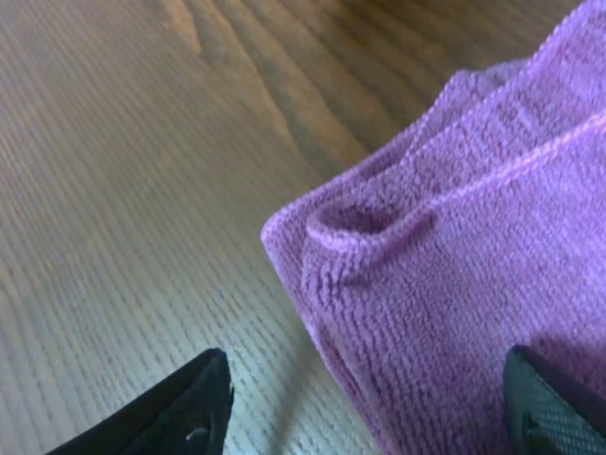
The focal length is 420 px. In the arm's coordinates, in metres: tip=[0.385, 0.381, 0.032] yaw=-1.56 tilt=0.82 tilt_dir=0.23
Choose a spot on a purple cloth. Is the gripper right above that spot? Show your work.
Purple cloth: pixel (550, 224)
Going straight down, the gripper lands at: (369, 382)
Offset right in the image ≈ 0.049 m
Offset up in the image ≈ 0.040 m
Image right, in the arm's axes = (cos(yaw), sin(yaw)) = (cos(-1.56), sin(-1.56)) = (0.011, -1.000)
Image up, in the arm's axes = (-sin(yaw), cos(yaw)) = (1.000, 0.011)
Move = offset right × image right + offset up × image up = 0.049 × (0.011, -1.000) + 0.040 × (1.000, 0.011) = (0.041, -0.049) m
New position = tip + move = (0.385, 0.381) + (0.041, -0.049) = (0.426, 0.332) m
Distance to move = √(0.041² + (-0.049)²) = 0.064 m
Lined up (within 0.02 m)? 0.064 ≥ 0.02, so no
